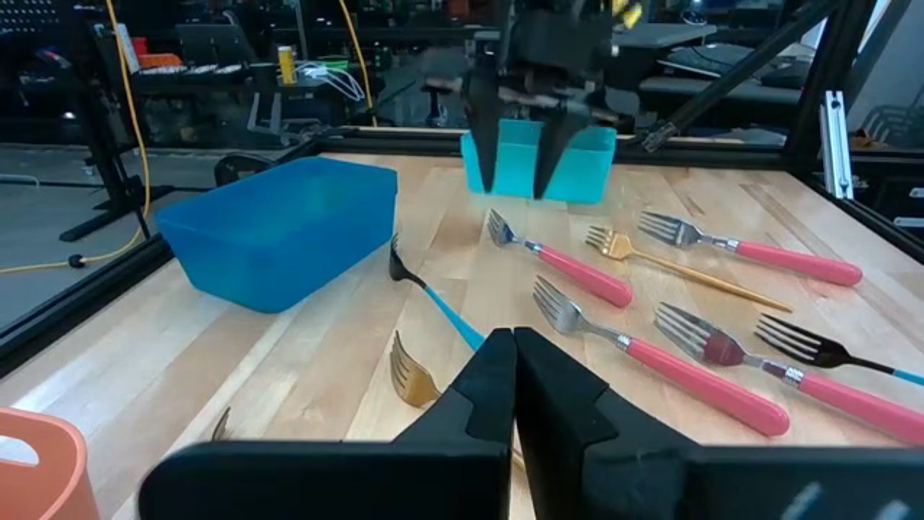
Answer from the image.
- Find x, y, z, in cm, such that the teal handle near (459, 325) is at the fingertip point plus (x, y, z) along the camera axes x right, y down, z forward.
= (-1.5, 2.6, 24.0)
